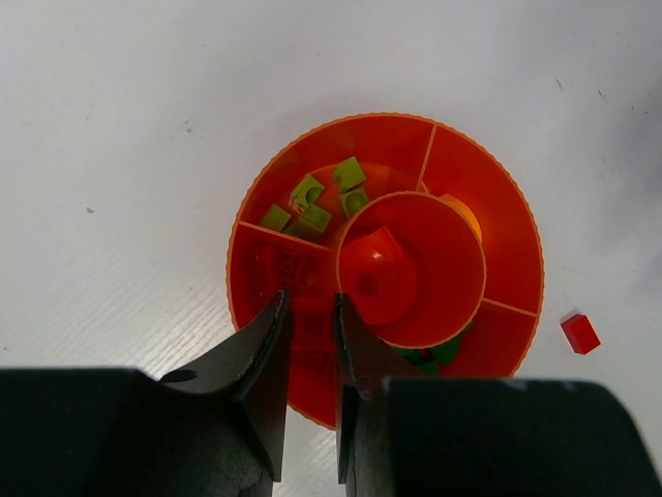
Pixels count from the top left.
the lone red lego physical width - 20 mm.
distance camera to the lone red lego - 288 mm.
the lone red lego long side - 29 mm.
